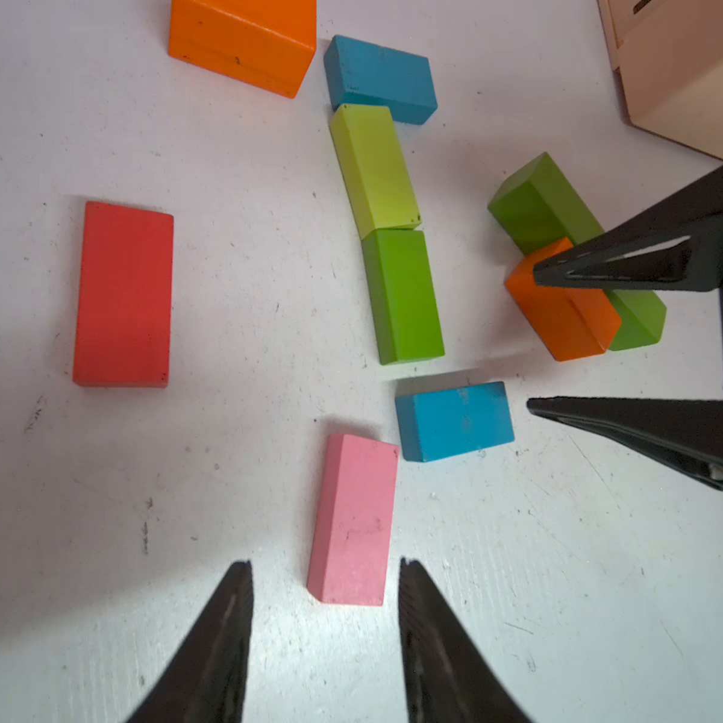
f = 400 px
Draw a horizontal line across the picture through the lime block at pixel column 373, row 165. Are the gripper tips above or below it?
In the picture, the gripper tips are below the lime block at pixel column 373, row 165.
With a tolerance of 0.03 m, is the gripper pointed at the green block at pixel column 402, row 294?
no
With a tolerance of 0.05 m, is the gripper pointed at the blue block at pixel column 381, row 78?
no
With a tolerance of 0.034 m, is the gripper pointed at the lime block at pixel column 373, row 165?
no
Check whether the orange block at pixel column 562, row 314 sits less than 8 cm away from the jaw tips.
no
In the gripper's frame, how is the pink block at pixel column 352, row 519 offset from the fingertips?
Move 1.2 cm to the right, 4.1 cm down and 5.5 cm forward.
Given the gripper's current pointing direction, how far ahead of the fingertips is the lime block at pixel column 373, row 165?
That'd be 15.3 cm.
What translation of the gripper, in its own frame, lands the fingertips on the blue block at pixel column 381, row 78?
The hand-frame displacement from the fingertips to the blue block at pixel column 381, row 78 is 3.0 cm to the right, 11.3 cm up and 18.5 cm forward.
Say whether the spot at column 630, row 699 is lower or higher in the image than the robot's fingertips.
The spot at column 630, row 699 is lower in the image.
